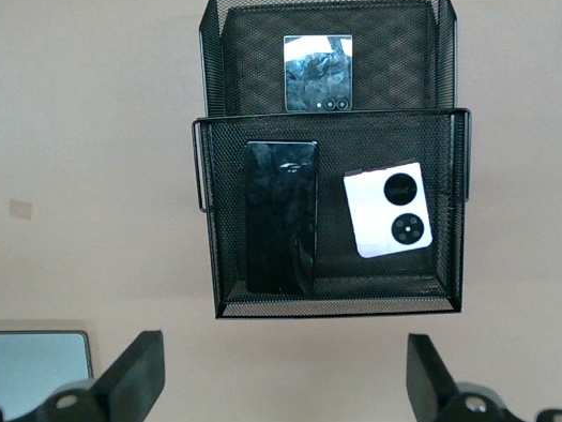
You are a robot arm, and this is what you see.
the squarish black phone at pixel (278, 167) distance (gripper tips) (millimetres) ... 252
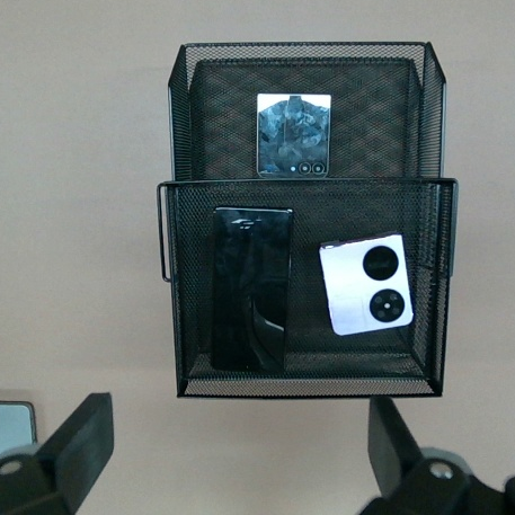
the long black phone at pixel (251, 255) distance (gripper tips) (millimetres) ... 235
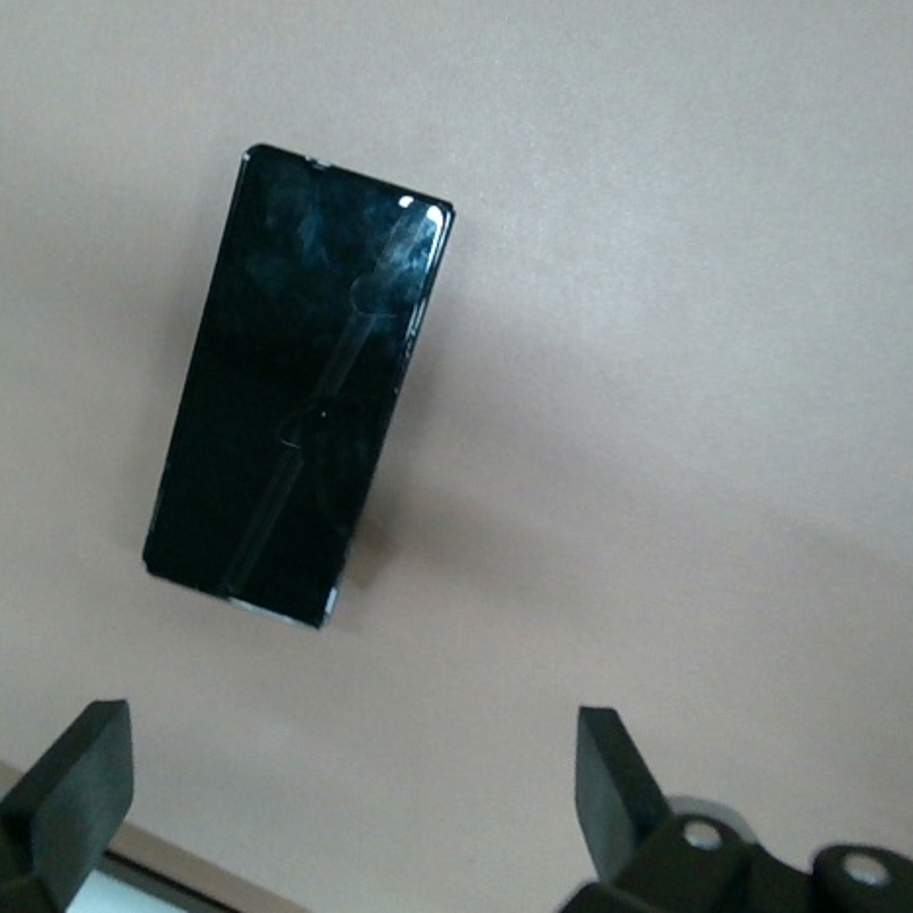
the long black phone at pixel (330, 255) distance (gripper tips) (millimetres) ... 139
